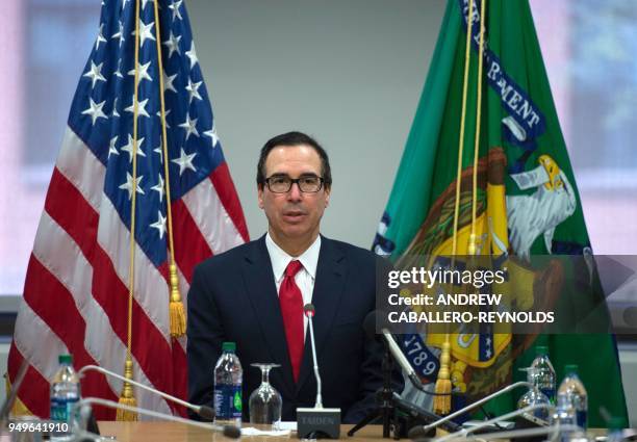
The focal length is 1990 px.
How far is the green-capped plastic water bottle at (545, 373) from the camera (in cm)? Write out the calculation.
Opposite edges: (536, 346), (554, 401)
Physical span ≈ 22.1 cm
Span in pixels = sqrt((554 - 536)^2 + (401 - 346)^2) = 58 px
Distance from the camera = focal length * physical span / span in pixels = 1990 * 22.1 / 58 = 758.3 cm
